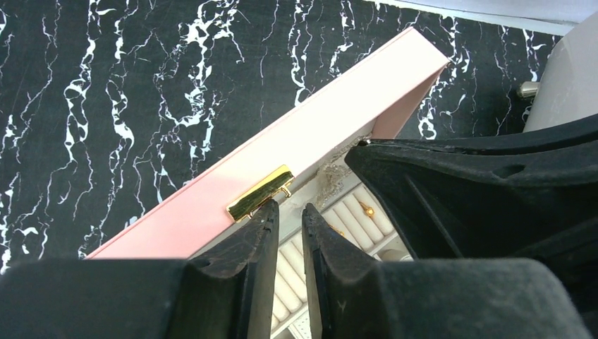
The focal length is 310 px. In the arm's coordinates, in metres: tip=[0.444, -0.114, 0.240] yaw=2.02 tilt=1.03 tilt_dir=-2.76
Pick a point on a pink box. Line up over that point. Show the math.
Pink box: pixel (366, 102)
Where the gripper would land: (270, 214)
Gap right in the image ≈ 0.035 m
Gap up in the image ≈ 0.049 m
Image right, in the arm's axes = (cos(yaw), sin(yaw)) = (cos(2.02), sin(2.02)) = (-0.434, 0.901)
Image up, in the arm's axes = (-sin(yaw), cos(yaw)) = (-0.901, -0.434)
Move = gap right × image right + gap up × image up = 0.035 × (-0.434, 0.901) + 0.049 × (-0.901, -0.434) = (-0.059, 0.010) m
New position = tip + move = (0.444, -0.114) + (-0.059, 0.010) = (0.385, -0.104) m
Distance to move = √((-0.059)² + 0.010²) = 0.060 m
Lined up before moving (within 0.02 m)? 0.060 ≥ 0.02, so no
